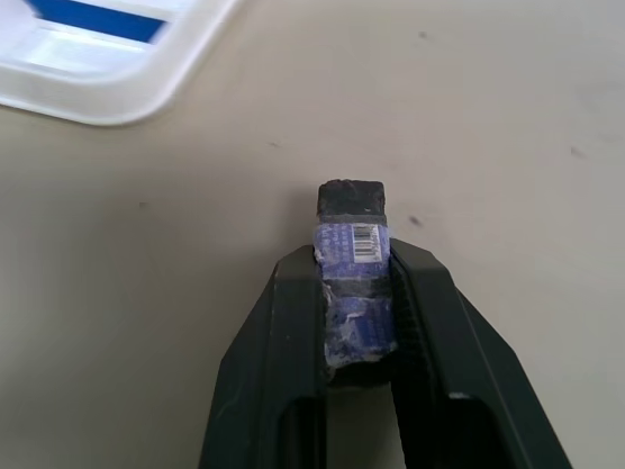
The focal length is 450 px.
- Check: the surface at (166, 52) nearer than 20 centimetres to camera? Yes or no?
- yes
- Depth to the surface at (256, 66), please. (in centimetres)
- 14.6 centimetres
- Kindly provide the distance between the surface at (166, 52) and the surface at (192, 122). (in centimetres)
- 2.7 centimetres
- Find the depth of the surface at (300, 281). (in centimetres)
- 7.4 centimetres
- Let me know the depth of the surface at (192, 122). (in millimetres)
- 133 millimetres
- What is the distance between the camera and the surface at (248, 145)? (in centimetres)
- 12.8 centimetres
